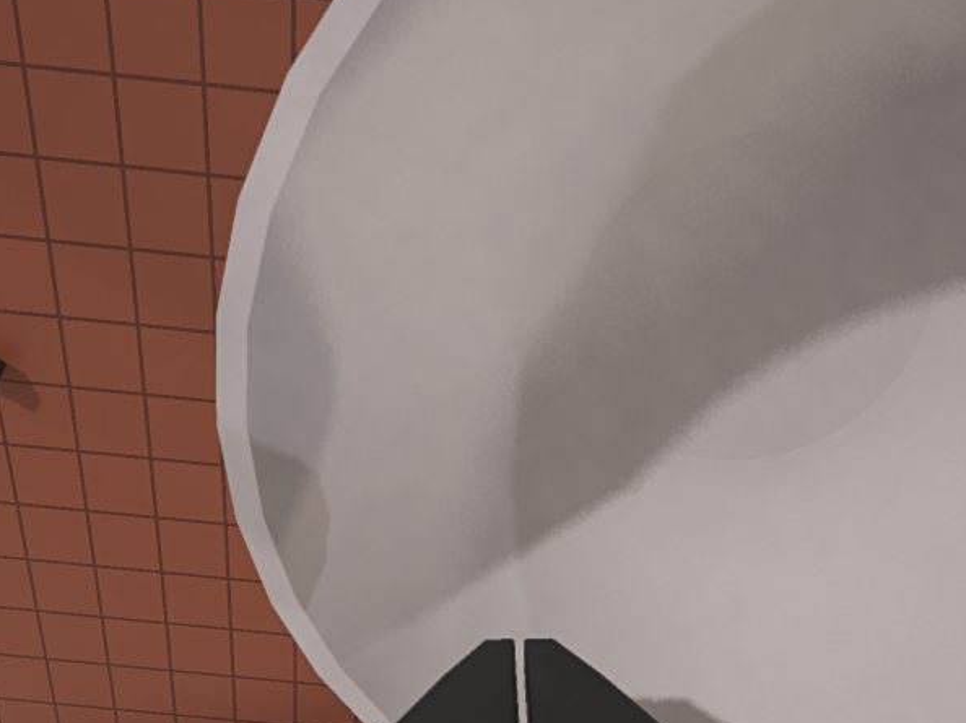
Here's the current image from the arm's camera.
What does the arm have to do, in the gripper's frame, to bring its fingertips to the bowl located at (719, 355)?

To land the fingertips on the bowl located at (719, 355), translate the gripper 3.3 cm to the right, 2.0 cm up and 4.5 cm forward.

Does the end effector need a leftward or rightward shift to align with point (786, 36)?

Point (786, 36) is positioned to the gripper's right.

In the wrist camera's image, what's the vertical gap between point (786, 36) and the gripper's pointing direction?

In the gripper's own frame, point (786, 36)'s up/down displacement from the approach line is 6.6 cm up.

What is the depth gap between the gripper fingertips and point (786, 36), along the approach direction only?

Along the tool axis, point (786, 36) sits beyond the tool tip by 3.9 cm.

